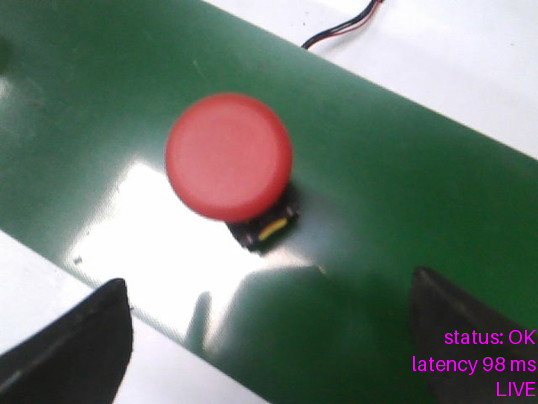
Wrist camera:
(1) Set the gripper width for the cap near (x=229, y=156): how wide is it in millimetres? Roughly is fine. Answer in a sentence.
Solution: The cap near (x=229, y=156) has a width of 37mm.
